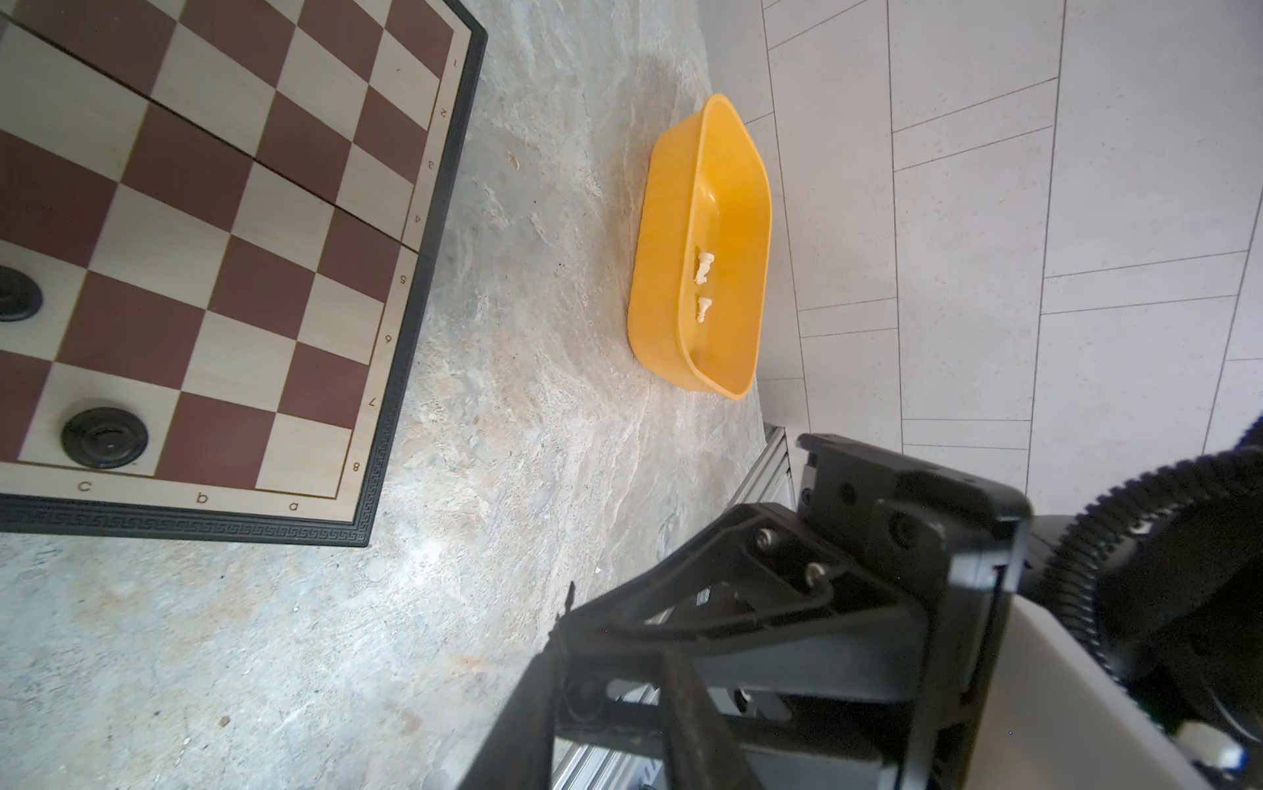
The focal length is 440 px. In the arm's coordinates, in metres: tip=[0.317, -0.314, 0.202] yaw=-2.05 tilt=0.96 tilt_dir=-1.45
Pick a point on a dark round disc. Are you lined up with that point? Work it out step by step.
Dark round disc: pixel (102, 434)
Spot straight below the gripper: (574, 662)
Error right in the picture ≈ -0.066 m
Error up in the picture ≈ 0.049 m
Picture right, in the arm's axes = (cos(yaw), sin(yaw)) = (cos(-2.05), sin(-2.05)) = (-0.461, -0.887)
Picture up, in the arm's axes = (-sin(yaw), cos(yaw)) = (0.887, -0.461)
Move = error right * picture right + error up * picture up = -0.066 * (-0.461, -0.887) + 0.049 * (0.887, -0.461) = (0.074, 0.036) m
Target = tip + move = (0.317, -0.314) + (0.074, 0.036) = (0.391, -0.278) m
Length of the move = sqrt(0.074^2 + 0.036^2) = 0.082 m
Lined up (within 0.02 m)? 0.082 >= 0.02, so no
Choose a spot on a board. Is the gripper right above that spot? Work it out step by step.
Board: pixel (230, 143)
Spot straight below the gripper: (574, 662)
Error right in the picture ≈ -0.033 m
Error up in the picture ≈ 0.159 m
Picture right, in the arm's axes = (cos(yaw), sin(yaw)) = (cos(-2.05), sin(-2.05)) = (-0.461, -0.887)
Picture up, in the arm's axes = (-sin(yaw), cos(yaw)) = (0.887, -0.461)
Move = error right * picture right + error up * picture up = -0.033 * (-0.461, -0.887) + 0.159 * (0.887, -0.461) = (0.156, -0.044) m
Target = tip + move = (0.317, -0.314) + (0.156, -0.044) = (0.473, -0.358) m
Length of the move = sqrt(0.156^2 + (-0.044)^2) = 0.162 m
Lined up (within 0.02 m)? 0.162 >= 0.02, so no
